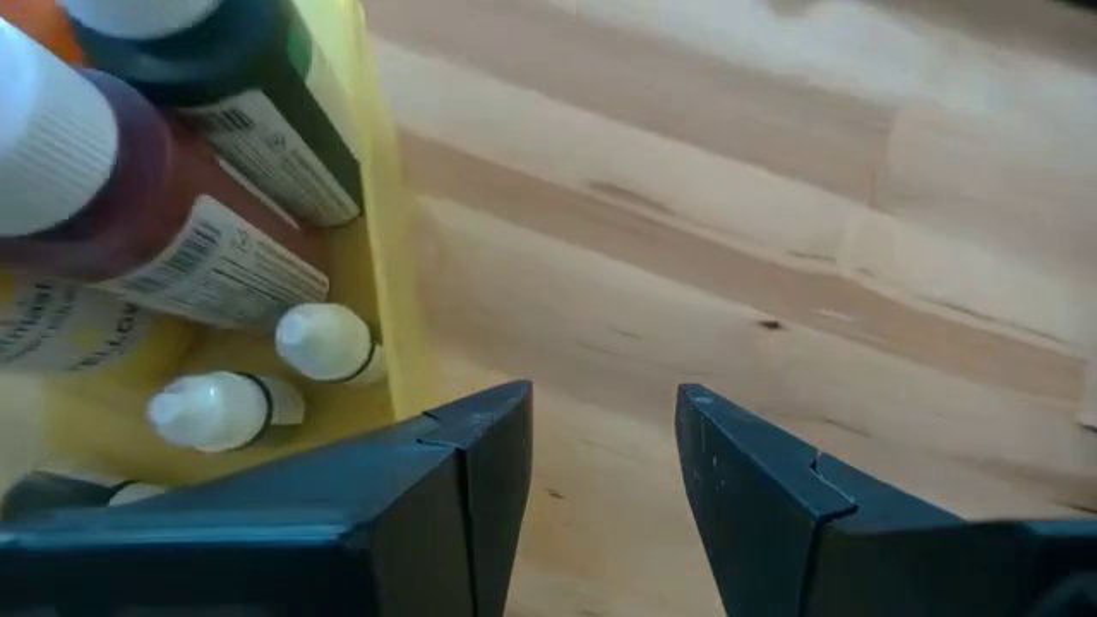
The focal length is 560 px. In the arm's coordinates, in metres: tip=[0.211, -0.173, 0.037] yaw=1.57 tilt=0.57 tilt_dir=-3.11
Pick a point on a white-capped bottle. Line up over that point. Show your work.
White-capped bottle: pixel (329, 348)
Spot straight below the gripper: (598, 413)
Error right in the image ≈ -0.067 m
Error up in the image ≈ 0.014 m
Image right, in the arm's axes = (cos(yaw), sin(yaw)) = (cos(1.57), sin(1.57)) = (0.001, 1.000)
Image up, in the arm's axes = (-sin(yaw), cos(yaw)) = (-1.000, 0.001)
Move = error right × image right + error up × image up = -0.067 × (0.001, 1.000) + 0.014 × (-1.000, 0.001) = (-0.014, -0.067) m
New position = tip + move = (0.211, -0.173) + (-0.014, -0.067) = (0.197, -0.240) m
Distance to move = √((-0.014)² + (-0.067)²) = 0.068 m
Lined up to begin with (within 0.02 m)? 0.068 ≥ 0.02, so no
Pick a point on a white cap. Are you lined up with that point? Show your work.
White cap: pixel (59, 127)
Spot straight below the gripper: (598, 413)
Error right in the image ≈ -0.084 m
Error up in the image ≈ 0.039 m
Image right, in the arm's axes = (cos(yaw), sin(yaw)) = (cos(1.57), sin(1.57)) = (0.001, 1.000)
Image up, in the arm's axes = (-sin(yaw), cos(yaw)) = (-1.000, 0.001)
Move = error right × image right + error up × image up = -0.084 × (0.001, 1.000) + 0.039 × (-1.000, 0.001) = (-0.039, -0.084) m
New position = tip + move = (0.211, -0.173) + (-0.039, -0.084) = (0.172, -0.257) m
Distance to move = √((-0.039)² + (-0.084)²) = 0.093 m
Lined up (within 0.02 m)? 0.093 ≥ 0.02, so no
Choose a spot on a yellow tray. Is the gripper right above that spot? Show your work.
Yellow tray: pixel (100, 436)
Spot straight below the gripper: (598, 413)
Error right in the image ≈ -0.143 m
Error up in the image ≈ -0.008 m
Image right, in the arm's axes = (cos(yaw), sin(yaw)) = (cos(1.57), sin(1.57)) = (0.001, 1.000)
Image up, in the arm's axes = (-sin(yaw), cos(yaw)) = (-1.000, 0.001)
Move = error right × image right + error up × image up = -0.143 × (0.001, 1.000) + (-0.008) × (-1.000, 0.001) = (0.008, -0.143) m
New position = tip + move = (0.211, -0.173) + (0.008, -0.143) = (0.219, -0.316) m
Distance to move = √(0.008² + (-0.143)²) = 0.143 m
Lined up (within 0.02 m)? 0.143 ≥ 0.02, so no
